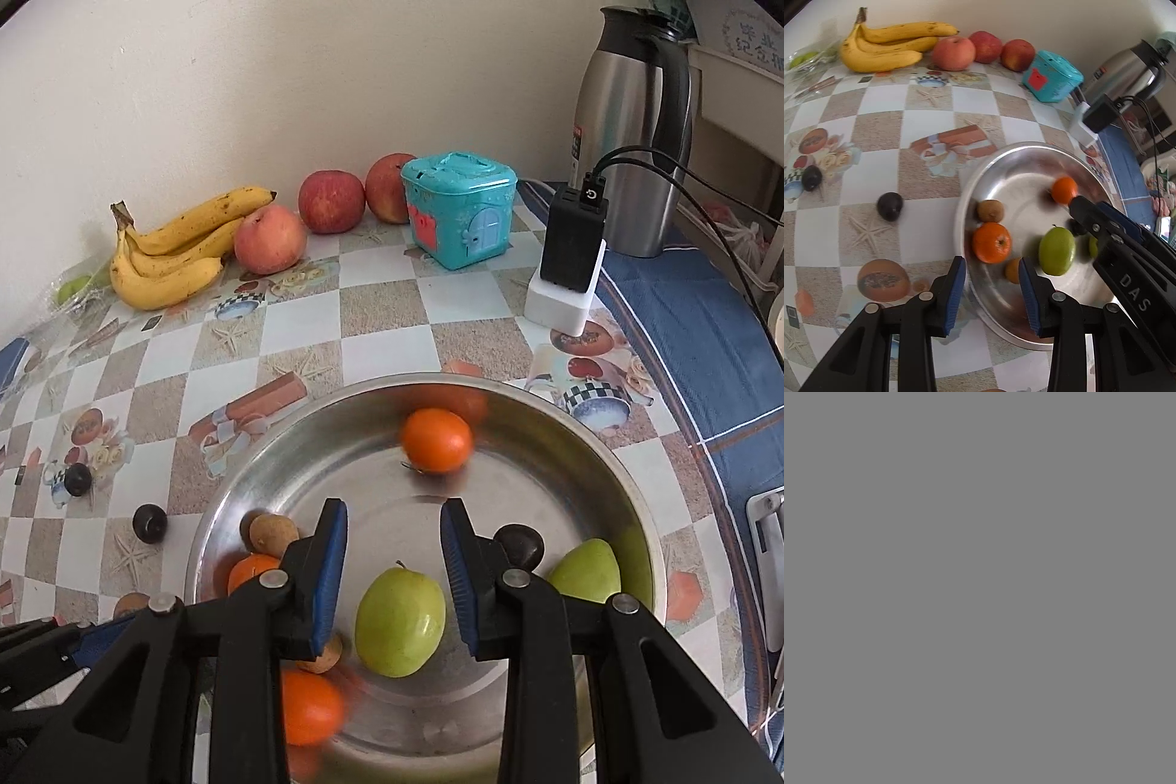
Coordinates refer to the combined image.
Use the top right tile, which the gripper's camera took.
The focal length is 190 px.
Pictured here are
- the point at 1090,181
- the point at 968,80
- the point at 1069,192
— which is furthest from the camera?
the point at 968,80

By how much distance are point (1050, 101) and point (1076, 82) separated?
0.068 meters

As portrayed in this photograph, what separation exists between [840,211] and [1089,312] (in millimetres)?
212

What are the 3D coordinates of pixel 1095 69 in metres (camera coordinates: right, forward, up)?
(0.314, 0.358, 0.373)

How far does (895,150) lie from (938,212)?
87 millimetres

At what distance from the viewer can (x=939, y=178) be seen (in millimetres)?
190

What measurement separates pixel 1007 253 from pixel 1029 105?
250mm

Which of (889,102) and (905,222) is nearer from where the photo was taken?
(905,222)

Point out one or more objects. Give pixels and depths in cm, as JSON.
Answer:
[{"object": "steel bowl", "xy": [987, 171], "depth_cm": 17.3}]

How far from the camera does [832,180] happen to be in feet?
0.507

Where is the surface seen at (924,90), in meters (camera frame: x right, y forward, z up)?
(-0.081, 0.230, 0.154)

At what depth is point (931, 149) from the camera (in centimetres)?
19.8

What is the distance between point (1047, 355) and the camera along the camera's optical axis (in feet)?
0.468

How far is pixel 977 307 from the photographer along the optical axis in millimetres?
124

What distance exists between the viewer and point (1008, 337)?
0.118 m

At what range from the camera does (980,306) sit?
0.408ft

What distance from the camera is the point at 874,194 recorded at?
0.539ft

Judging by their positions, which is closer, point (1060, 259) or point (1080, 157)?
point (1060, 259)
